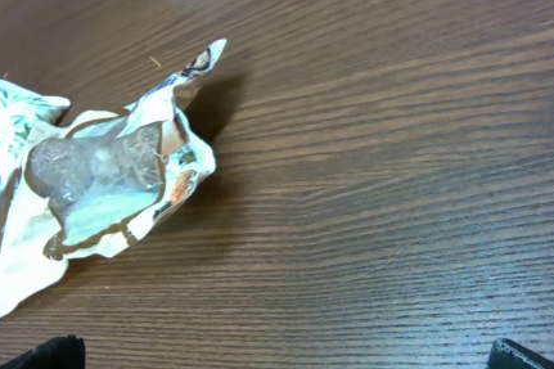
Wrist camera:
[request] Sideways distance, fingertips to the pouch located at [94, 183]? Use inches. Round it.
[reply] left by 4
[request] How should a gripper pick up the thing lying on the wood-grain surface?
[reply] Grip it gently and lift slowly, since its thin, crumpled material could tear or slip.
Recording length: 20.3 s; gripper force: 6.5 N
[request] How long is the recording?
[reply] The recording is 20.3 s long.
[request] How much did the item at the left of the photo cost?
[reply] I can't tell its price from the photo.
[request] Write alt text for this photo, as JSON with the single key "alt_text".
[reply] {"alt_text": "A crumpled, pale wrapper with a clear section lies at the left of a dark wood-grain surface."}
